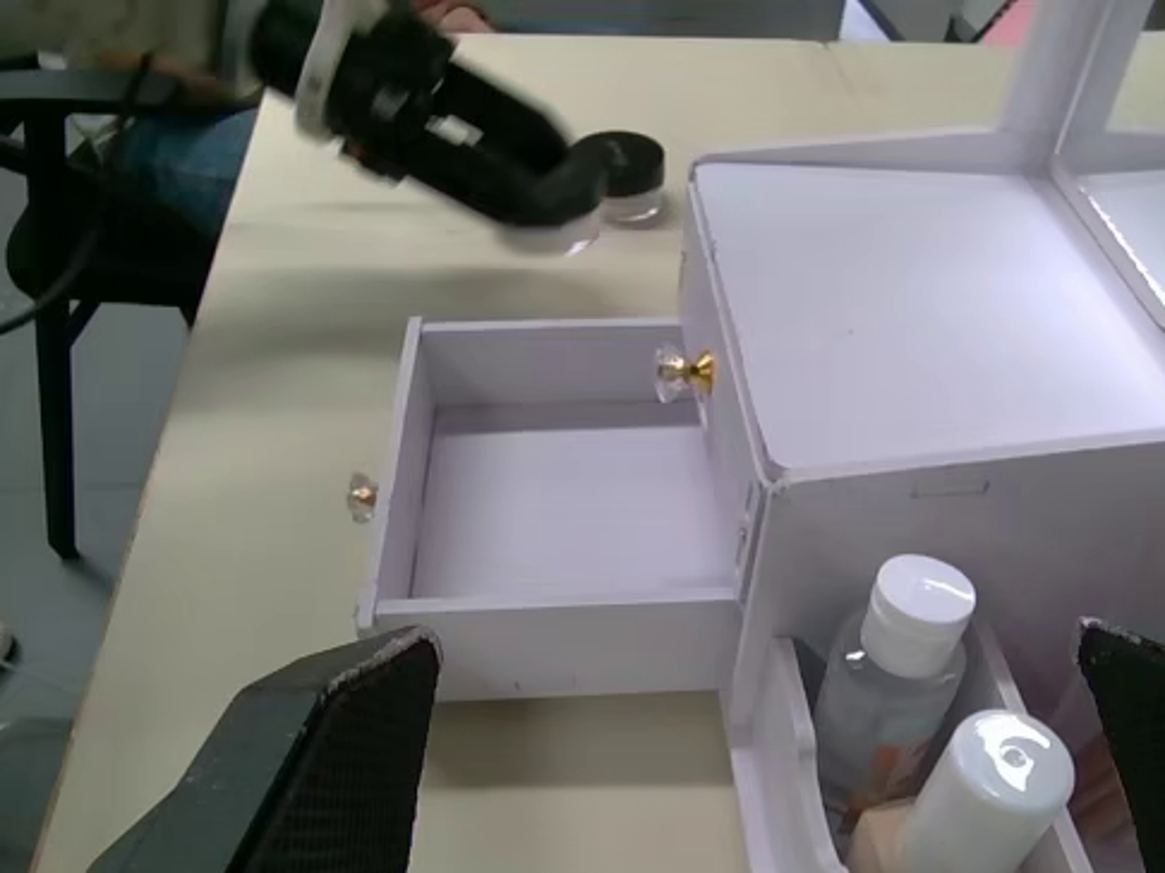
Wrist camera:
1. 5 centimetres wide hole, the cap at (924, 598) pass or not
yes
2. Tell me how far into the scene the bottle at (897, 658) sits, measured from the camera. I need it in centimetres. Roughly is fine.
approximately 22 centimetres
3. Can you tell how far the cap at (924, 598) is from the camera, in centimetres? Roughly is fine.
approximately 21 centimetres
